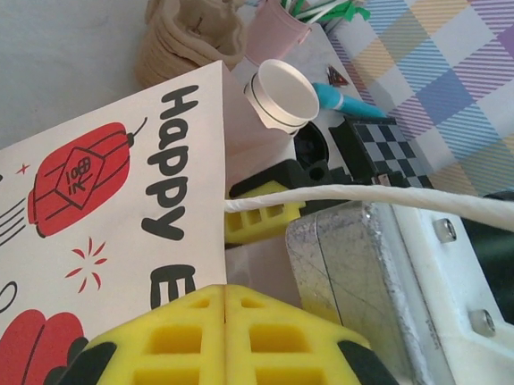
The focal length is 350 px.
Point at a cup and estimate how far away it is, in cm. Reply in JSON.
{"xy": [274, 31], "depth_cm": 60.2}
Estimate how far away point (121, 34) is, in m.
0.522
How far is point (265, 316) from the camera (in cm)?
7.2
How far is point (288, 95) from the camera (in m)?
0.416
